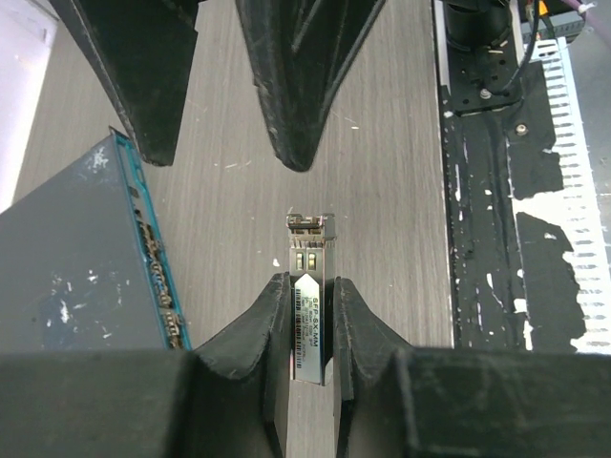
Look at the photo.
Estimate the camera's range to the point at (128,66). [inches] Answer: That's 6.3 in.
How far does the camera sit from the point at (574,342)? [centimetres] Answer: It's about 34.0 cm away.
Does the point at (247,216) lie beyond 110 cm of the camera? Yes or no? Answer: No
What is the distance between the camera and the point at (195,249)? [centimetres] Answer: Estimated at 52.9 cm.
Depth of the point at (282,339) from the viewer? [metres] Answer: Somewhere near 0.093 m.
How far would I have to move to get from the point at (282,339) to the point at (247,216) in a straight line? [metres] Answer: I'd say 0.427 m.
